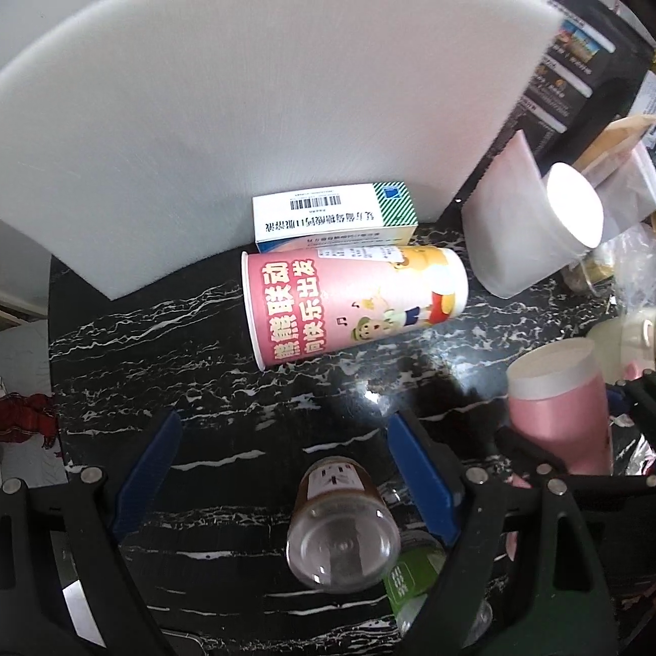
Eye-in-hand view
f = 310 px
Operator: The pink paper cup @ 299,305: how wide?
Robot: 7.0 cm
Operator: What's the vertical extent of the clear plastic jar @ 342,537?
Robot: 12.5 cm
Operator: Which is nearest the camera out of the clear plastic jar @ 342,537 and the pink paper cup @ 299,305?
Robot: the clear plastic jar
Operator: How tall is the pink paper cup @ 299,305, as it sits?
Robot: 8.8 cm
